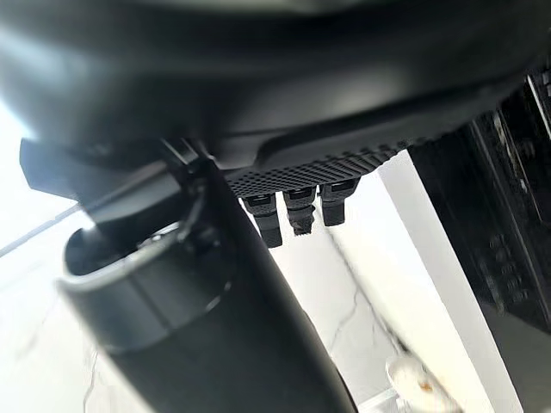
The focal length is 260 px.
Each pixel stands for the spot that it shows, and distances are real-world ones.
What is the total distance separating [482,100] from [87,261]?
0.327 feet

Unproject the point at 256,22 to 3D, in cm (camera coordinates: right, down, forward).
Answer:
(-0.3, -3.1, 4.2)

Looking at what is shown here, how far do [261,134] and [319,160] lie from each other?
0.023 m

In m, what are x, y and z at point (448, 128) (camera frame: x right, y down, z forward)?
(0.046, -0.023, 0.069)

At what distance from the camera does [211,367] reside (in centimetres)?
6.1

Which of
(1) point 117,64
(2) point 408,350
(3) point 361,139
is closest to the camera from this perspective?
(1) point 117,64

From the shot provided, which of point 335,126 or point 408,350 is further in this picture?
point 408,350

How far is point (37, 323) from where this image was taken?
2.230 ft

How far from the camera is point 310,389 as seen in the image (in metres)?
0.069

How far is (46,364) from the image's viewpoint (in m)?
0.680

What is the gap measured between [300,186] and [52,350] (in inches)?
35.59

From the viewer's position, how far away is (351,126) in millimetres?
63

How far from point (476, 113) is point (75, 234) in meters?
0.104

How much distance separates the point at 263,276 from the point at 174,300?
0.89 inches

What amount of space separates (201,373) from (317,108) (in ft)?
0.216

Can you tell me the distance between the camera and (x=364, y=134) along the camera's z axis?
0.065 meters

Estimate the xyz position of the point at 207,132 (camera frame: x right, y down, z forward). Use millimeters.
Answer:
(-15, -18, 57)

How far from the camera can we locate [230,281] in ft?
0.206

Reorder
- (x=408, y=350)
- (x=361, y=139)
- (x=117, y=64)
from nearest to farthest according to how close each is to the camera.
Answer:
1. (x=117, y=64)
2. (x=361, y=139)
3. (x=408, y=350)

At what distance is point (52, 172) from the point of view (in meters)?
0.055

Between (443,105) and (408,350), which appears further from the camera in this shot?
(408,350)

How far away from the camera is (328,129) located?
0.204ft
